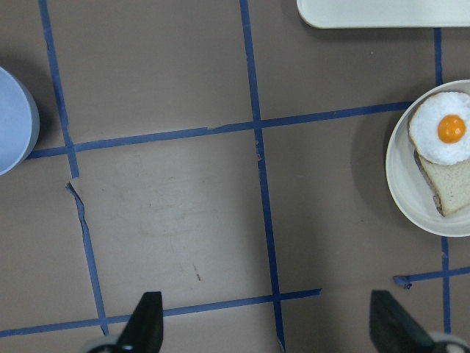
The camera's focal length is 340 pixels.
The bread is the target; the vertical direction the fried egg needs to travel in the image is down.
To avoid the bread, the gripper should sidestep left.
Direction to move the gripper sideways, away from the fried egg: left.
